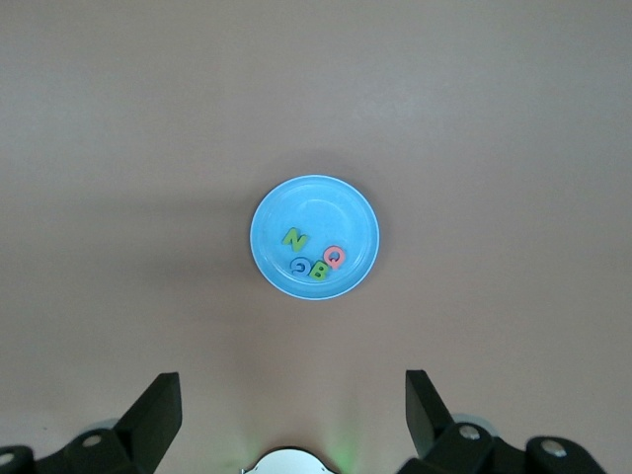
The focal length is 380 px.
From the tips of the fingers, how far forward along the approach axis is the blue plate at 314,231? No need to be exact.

approx. 45 cm

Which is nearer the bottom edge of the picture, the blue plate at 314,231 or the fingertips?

the fingertips

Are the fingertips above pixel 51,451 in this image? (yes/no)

yes

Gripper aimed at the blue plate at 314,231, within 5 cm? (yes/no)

yes

